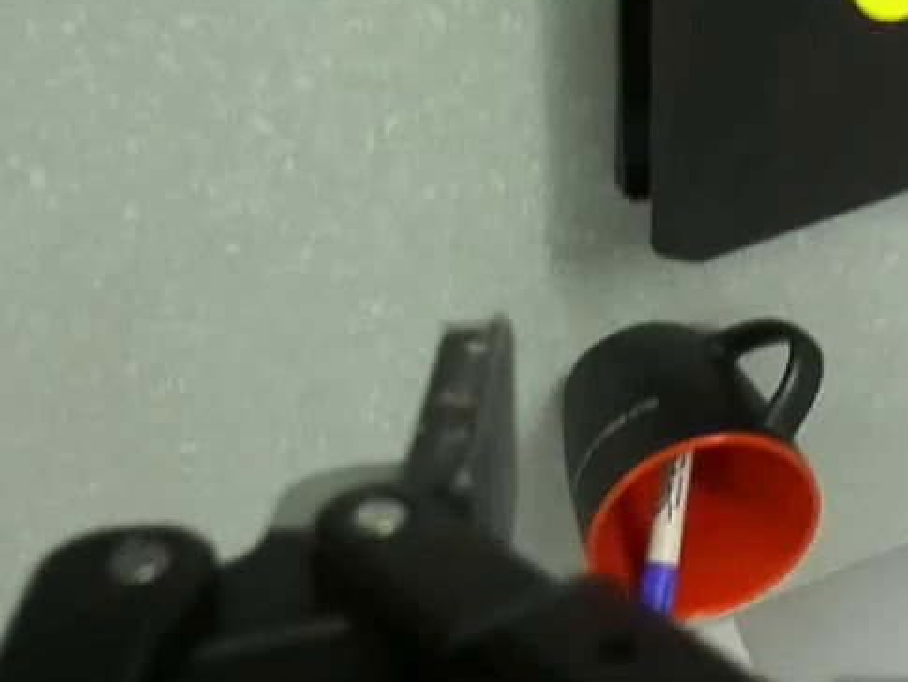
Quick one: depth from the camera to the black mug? 50.7cm
